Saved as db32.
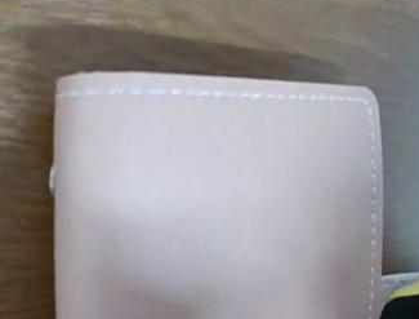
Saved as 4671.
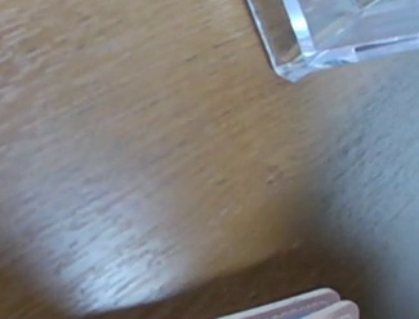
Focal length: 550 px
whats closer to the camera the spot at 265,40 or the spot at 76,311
The spot at 76,311.
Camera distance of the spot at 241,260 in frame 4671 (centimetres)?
11.5cm.
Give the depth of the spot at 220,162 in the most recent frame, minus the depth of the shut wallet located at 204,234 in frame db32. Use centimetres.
2.2cm.
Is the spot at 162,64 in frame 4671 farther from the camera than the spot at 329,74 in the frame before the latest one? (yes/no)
No.
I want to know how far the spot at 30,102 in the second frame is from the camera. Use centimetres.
8.3cm.
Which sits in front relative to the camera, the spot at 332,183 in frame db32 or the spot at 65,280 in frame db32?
The spot at 65,280 in frame db32.
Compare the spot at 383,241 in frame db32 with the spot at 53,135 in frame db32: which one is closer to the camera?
The spot at 53,135 in frame db32.
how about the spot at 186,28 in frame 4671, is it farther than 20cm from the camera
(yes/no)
No.
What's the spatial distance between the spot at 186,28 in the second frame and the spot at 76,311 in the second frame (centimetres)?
5.6cm.
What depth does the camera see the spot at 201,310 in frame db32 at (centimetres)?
8.7cm.
